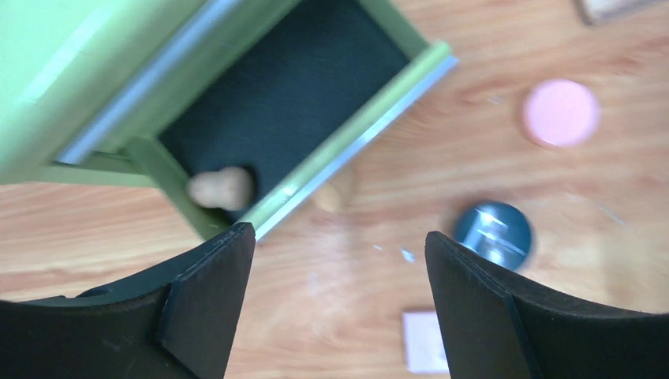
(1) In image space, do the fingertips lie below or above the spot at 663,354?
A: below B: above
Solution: B
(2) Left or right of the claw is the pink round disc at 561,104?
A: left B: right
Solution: B
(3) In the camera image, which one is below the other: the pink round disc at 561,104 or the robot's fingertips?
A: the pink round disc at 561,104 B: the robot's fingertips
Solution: B
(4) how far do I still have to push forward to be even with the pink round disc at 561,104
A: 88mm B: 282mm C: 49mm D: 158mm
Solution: D
